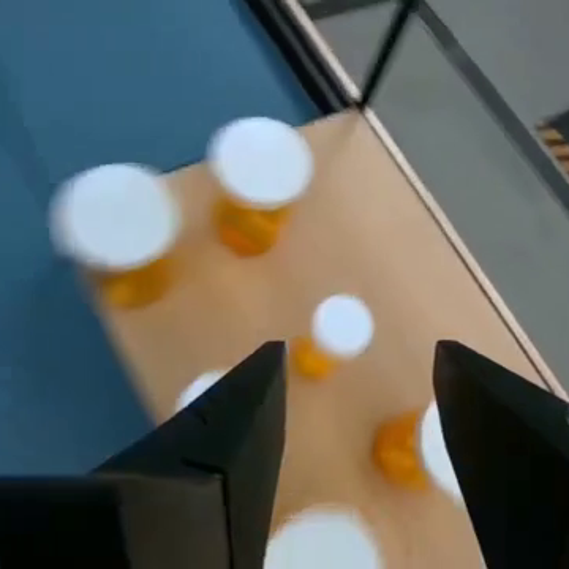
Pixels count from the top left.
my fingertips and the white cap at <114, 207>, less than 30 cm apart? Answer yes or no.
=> Yes
